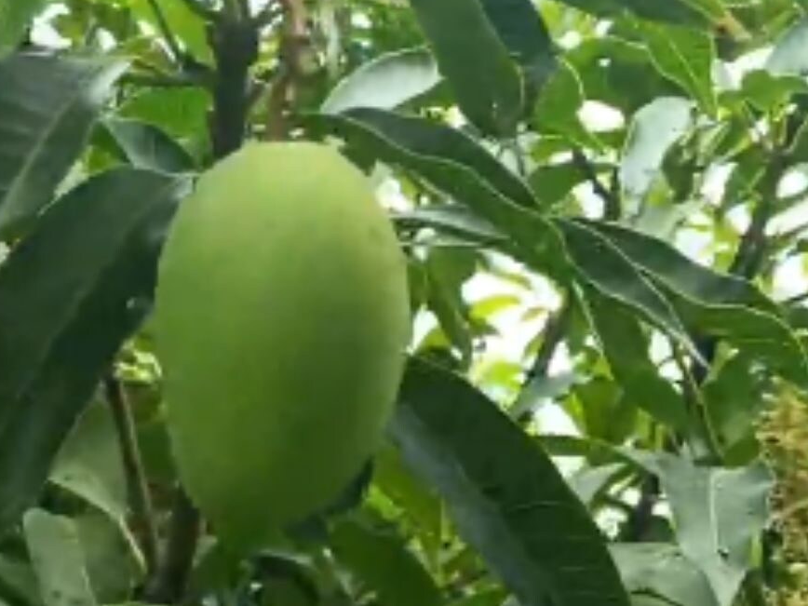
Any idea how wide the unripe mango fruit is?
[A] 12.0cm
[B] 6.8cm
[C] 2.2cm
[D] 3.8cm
B
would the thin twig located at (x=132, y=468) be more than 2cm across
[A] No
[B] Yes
A
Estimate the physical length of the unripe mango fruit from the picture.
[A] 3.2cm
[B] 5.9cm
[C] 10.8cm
C
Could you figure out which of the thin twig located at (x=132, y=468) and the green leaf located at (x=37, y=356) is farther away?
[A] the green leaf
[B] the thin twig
B
